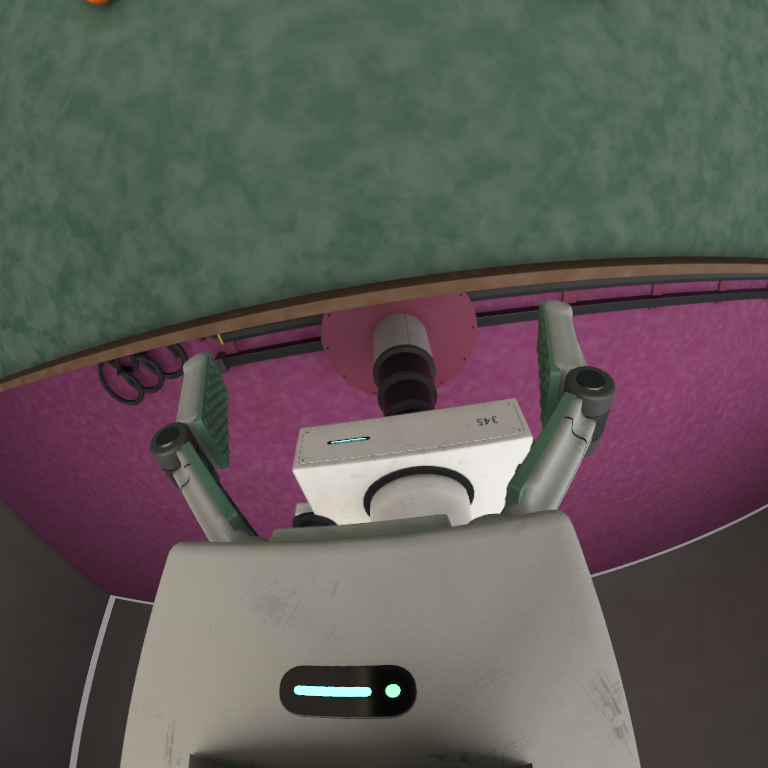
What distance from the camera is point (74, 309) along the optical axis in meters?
0.513

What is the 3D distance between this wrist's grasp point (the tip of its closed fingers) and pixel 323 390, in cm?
144.6

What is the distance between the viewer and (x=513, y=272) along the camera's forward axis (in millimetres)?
491

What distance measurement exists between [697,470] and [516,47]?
3010 mm

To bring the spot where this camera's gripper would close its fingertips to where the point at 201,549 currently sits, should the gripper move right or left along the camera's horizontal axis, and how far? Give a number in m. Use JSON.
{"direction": "left", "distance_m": 0.030}

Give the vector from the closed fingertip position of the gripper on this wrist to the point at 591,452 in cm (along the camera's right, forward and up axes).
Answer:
(7.0, -4.9, -3.7)

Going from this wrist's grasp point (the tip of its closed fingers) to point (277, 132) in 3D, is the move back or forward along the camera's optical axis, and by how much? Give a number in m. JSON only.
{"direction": "forward", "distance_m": 0.235}

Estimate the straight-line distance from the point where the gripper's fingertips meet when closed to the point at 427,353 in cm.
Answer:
81.3

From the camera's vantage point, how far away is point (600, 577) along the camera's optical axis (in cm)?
305.3

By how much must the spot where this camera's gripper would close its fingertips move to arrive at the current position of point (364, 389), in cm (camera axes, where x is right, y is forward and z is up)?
(-5.9, 109.9, -3.3)

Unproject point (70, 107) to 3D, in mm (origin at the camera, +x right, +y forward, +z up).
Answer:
(-450, 316, 397)

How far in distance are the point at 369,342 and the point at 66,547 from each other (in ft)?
12.920

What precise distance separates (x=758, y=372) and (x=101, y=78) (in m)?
3.051

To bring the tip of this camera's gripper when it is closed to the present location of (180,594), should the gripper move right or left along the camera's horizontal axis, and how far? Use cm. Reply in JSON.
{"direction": "left", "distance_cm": 3.1}

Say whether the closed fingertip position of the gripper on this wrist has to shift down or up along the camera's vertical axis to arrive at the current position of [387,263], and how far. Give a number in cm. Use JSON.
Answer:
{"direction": "up", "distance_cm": 14.9}

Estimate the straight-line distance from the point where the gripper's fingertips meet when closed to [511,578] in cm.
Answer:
11.8

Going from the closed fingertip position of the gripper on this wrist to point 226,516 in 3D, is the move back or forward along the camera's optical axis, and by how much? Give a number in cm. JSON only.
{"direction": "back", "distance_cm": 7.3}

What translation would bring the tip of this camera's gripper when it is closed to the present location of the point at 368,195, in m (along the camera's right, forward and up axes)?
(-0.015, 0.292, 0.225)

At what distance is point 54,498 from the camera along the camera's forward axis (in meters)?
2.158

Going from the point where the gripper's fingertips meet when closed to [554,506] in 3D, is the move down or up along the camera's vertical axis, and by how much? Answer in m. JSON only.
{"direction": "down", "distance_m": 0.044}
